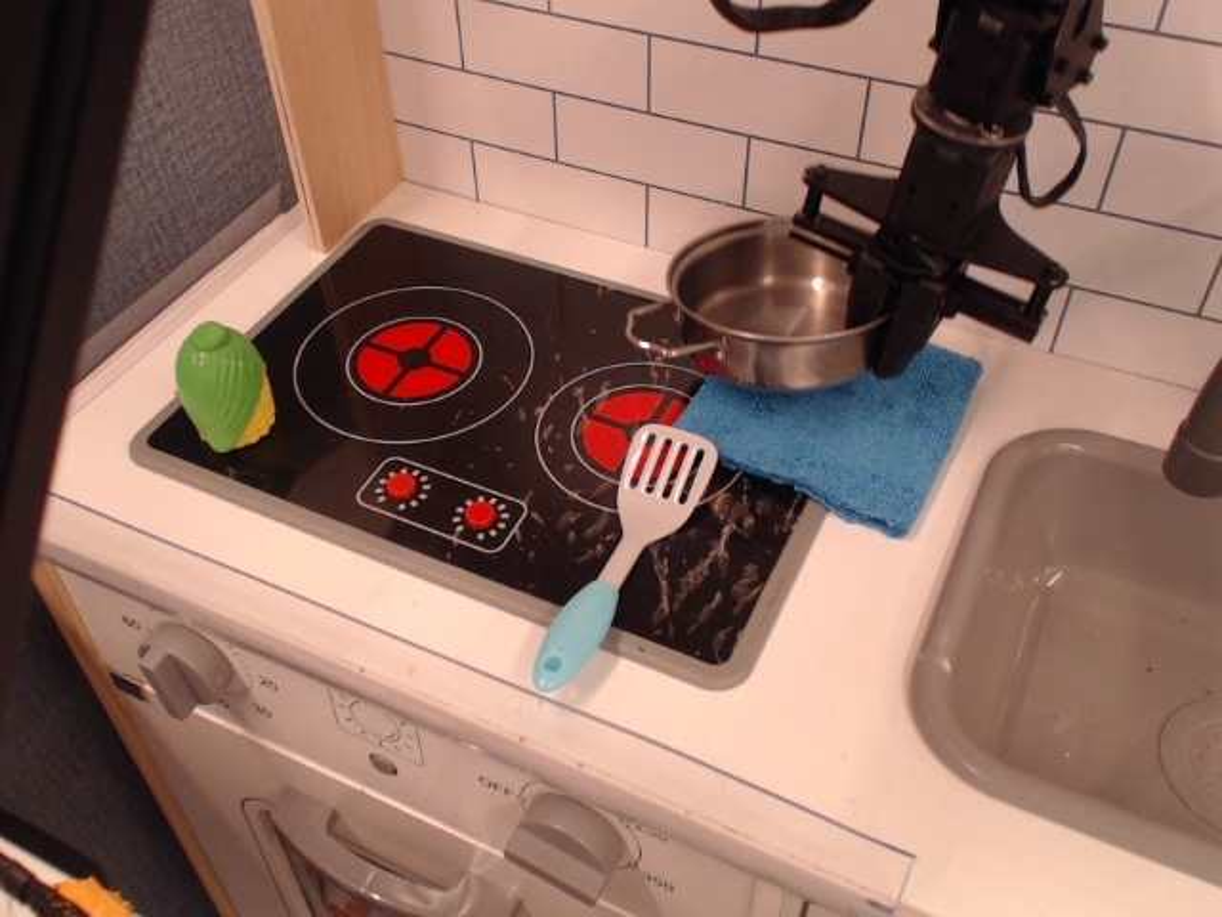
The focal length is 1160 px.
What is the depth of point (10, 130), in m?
0.130
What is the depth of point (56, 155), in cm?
13.5
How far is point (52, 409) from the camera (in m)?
0.151
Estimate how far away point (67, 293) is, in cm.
14.5
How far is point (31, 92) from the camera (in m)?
0.130
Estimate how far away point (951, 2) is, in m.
0.377
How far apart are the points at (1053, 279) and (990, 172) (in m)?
0.045
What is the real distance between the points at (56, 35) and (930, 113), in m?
0.315
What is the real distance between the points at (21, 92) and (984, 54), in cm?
31.4
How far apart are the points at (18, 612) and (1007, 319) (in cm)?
35.5
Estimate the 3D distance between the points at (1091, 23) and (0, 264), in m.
0.337
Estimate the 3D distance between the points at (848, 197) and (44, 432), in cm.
33.4
